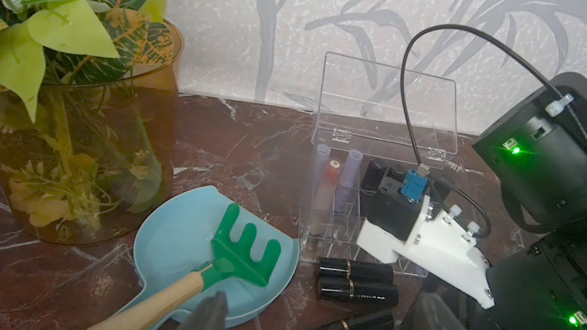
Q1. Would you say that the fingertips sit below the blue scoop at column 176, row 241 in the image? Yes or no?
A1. yes

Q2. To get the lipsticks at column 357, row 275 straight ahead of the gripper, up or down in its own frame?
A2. down

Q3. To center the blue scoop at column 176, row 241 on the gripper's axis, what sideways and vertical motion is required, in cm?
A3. left: 14.2 cm / down: 15.7 cm

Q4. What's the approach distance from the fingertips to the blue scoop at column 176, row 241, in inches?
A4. ~7.2 in

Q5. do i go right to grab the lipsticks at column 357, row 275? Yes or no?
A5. yes

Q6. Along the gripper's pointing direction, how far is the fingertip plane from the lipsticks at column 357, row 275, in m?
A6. ~0.170 m

